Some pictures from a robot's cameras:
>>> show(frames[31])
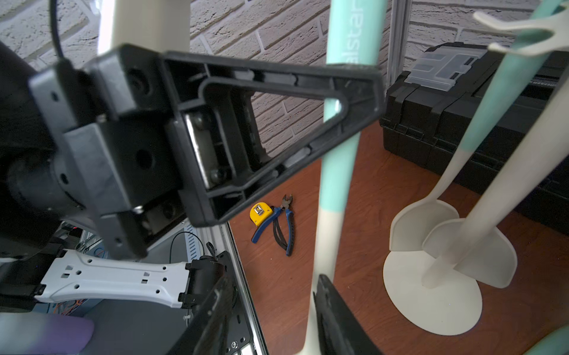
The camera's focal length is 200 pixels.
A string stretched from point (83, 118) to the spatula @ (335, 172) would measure 10cm.
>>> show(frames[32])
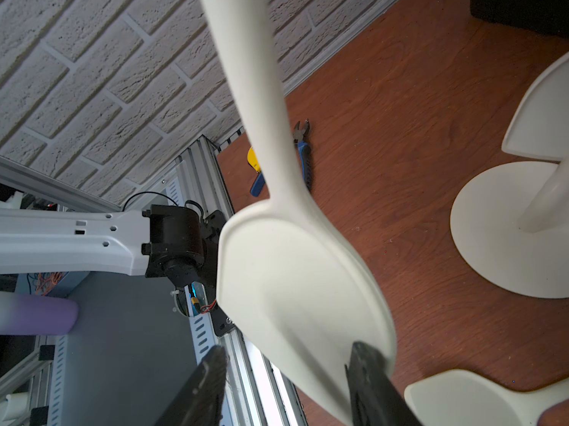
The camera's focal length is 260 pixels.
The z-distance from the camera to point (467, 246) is 28cm.
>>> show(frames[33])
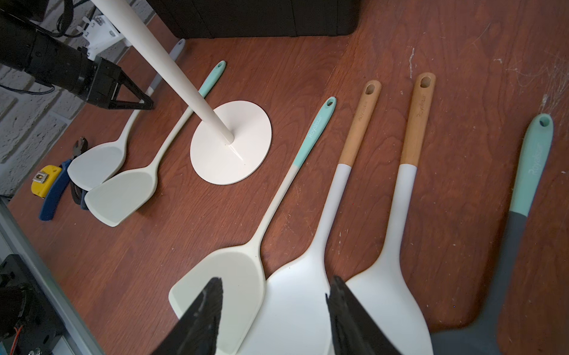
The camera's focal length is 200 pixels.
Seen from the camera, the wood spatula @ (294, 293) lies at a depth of 22cm.
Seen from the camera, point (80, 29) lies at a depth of 29cm.
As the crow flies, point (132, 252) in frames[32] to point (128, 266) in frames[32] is 2cm.
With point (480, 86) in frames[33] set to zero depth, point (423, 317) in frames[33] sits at -7cm.
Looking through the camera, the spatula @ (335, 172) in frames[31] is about 8cm away.
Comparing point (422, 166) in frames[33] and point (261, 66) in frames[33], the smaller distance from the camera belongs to point (422, 166) in frames[33].
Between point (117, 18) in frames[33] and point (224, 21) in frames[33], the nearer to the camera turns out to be point (117, 18) in frames[33].
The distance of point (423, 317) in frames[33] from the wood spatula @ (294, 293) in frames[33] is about 12cm.
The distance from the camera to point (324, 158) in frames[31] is 8cm.
